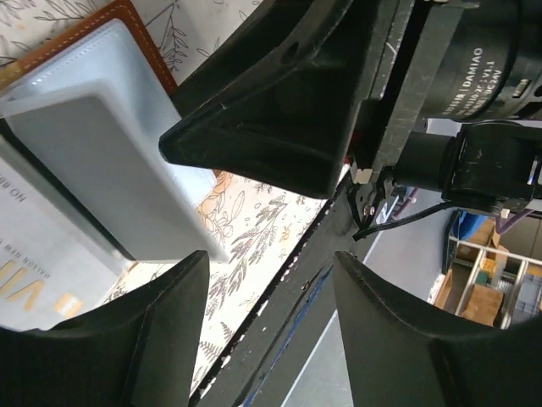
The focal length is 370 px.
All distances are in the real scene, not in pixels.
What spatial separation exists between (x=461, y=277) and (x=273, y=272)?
4161 mm

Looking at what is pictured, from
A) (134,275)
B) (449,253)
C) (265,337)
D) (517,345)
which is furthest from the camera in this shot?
(449,253)

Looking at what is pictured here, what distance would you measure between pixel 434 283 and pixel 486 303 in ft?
11.17

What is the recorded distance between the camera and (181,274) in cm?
11.2

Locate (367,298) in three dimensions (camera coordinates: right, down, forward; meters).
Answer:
(0.025, 0.025, 0.095)

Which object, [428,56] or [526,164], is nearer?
[428,56]

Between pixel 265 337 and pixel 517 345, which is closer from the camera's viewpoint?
pixel 517 345

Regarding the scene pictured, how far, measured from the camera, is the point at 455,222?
2.484 ft

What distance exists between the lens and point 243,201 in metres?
0.25

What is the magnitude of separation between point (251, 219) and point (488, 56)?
0.18m

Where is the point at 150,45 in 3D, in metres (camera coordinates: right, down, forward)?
(-0.057, -0.075, 0.174)

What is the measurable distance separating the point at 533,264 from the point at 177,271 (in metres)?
4.61

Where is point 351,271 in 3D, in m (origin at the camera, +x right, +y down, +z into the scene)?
(0.026, 0.022, 0.115)

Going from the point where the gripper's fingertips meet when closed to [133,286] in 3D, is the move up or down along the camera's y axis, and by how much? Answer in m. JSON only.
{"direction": "down", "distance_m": 0.025}

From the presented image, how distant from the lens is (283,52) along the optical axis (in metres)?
0.12

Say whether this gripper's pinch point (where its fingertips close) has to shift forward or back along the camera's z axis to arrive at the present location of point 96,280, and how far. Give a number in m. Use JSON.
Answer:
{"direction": "forward", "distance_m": 0.020}

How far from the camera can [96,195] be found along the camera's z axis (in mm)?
153

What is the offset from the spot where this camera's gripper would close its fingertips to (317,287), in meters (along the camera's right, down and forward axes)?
(0.045, 0.064, 0.213)

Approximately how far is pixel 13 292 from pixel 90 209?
0.04 metres

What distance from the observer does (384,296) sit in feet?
0.30

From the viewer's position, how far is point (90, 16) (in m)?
0.15

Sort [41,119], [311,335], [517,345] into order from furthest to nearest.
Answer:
[311,335] > [41,119] > [517,345]

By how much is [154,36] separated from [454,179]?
11.83 inches

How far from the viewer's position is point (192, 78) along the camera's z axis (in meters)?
0.17

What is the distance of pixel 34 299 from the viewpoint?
0.486 feet

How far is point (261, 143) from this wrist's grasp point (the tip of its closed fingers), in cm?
4.6
